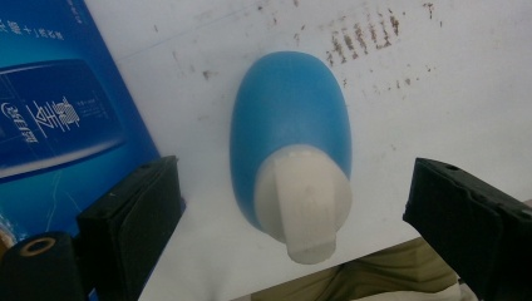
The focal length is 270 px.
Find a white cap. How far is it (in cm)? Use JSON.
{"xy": [304, 196], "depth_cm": 8.3}
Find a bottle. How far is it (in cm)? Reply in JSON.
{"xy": [290, 129], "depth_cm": 10.1}
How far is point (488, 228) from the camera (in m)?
0.065
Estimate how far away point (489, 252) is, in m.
0.065
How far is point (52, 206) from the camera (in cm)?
13.5
